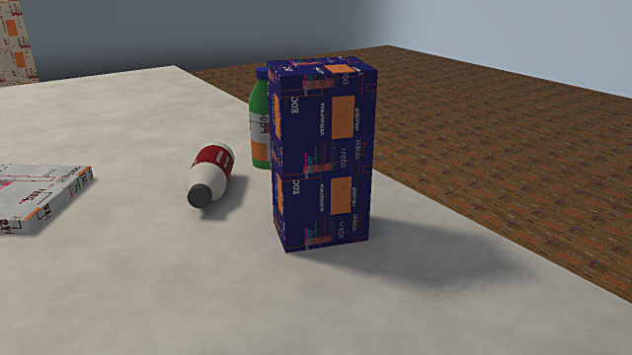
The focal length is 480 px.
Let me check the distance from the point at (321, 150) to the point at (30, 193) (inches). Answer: 16.3
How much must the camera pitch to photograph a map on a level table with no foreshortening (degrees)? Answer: 65
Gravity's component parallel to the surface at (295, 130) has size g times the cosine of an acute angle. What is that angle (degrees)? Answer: 0
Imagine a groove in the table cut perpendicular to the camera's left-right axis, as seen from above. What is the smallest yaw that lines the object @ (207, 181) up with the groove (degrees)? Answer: 1
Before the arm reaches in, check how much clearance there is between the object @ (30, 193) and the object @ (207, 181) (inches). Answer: 6.4
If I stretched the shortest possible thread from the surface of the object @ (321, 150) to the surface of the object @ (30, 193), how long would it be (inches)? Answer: 11.6
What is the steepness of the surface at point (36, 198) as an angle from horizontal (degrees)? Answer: 0
